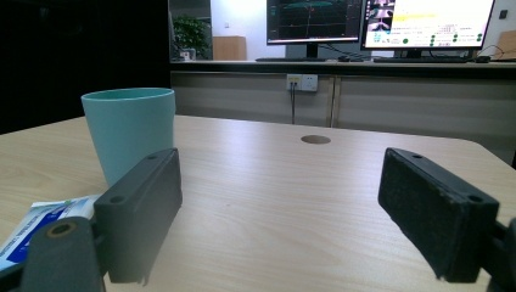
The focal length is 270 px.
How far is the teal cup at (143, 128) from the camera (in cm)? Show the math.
Actual size ≈ 7.5 cm
Edge pixels: (93, 141), (173, 121)
Size in the image = √((173 − 93)² + (141 − 121)²) = 82 px
Depth = focal length × actual size ÷ size in the image = 270 × 7.5 ÷ 82 = 24.7 cm
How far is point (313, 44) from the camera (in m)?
1.744
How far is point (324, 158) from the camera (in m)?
0.363
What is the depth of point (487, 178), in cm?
30.1
